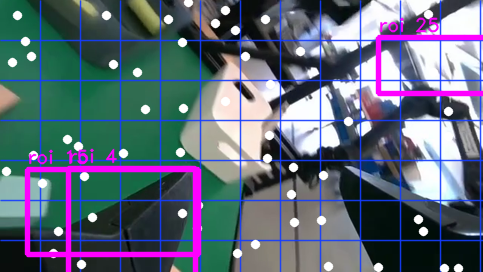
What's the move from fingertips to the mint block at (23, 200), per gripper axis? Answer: left 17.0 centimetres, down 4.7 centimetres and forward 5.2 centimetres
